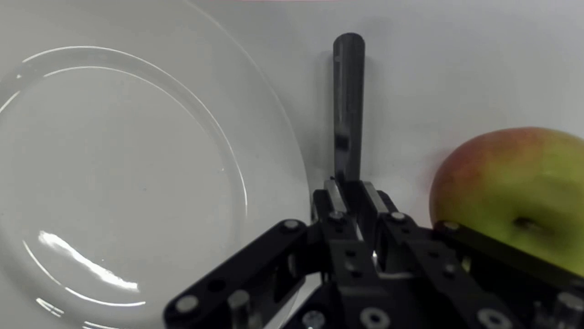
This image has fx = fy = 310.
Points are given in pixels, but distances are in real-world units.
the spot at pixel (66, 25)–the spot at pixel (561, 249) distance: 25.3cm
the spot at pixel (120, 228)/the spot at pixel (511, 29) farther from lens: The spot at pixel (120, 228)
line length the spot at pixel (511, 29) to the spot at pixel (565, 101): 4.7cm
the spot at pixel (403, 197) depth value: 18.2cm
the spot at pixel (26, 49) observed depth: 17.8cm
